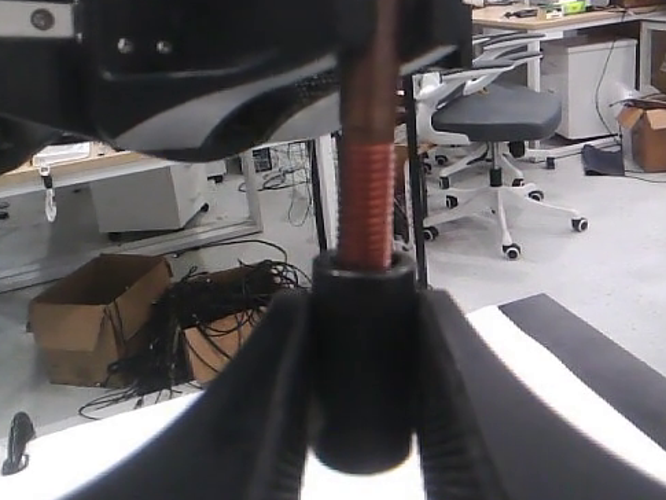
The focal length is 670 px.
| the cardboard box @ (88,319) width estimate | 32 centimeters |
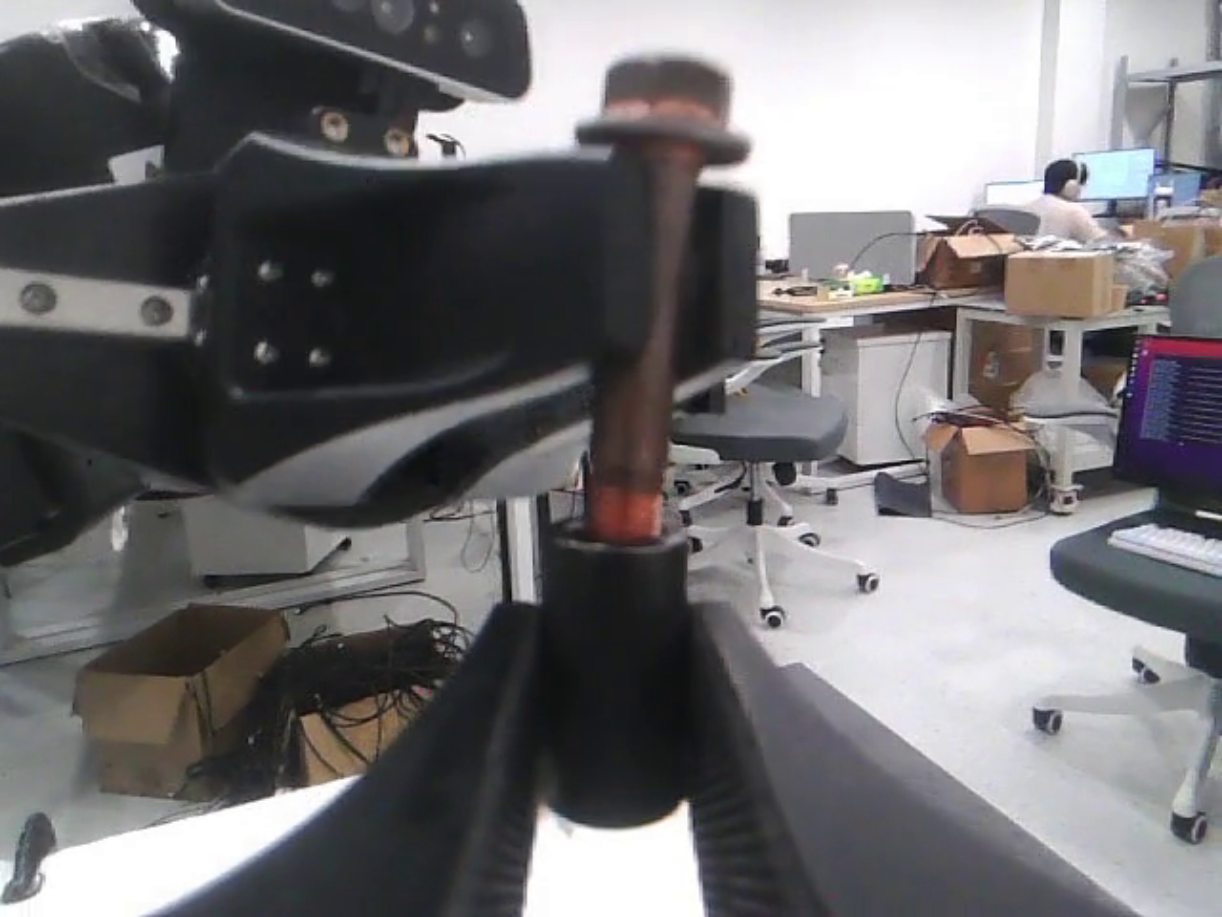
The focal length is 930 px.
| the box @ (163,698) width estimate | 32 centimeters |
